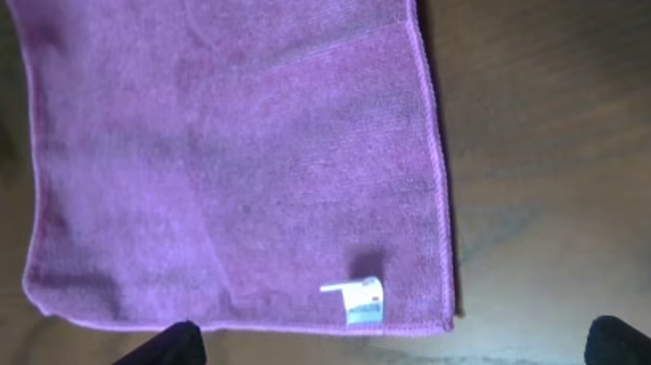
Question: Note to self: check how much farther point (302,254) is from the camera than point (605,145). Measure in centimeters.
Answer: 8

Question: Checking: how far is point (420,72) from my camera right now, in centimeters?
Answer: 22

Question: From this vantage point, how far off is point (538,324), in centimeters?
Answer: 20

Question: Distance of point (420,72) relative to point (538,324), in centimeters?
Answer: 12

Question: Estimate the distance from the camera to point (433,357). Measure in centimeters.
Answer: 23

Question: Can you measure point (605,145) to point (302,254), in centimeters?
Answer: 15

Question: Which is nearest the camera out of point (428,69) and point (615,166)?
Answer: point (615,166)

Question: How far apart are point (615,166) and point (428,69) in real space, point to point, in centimeters?
Answer: 9

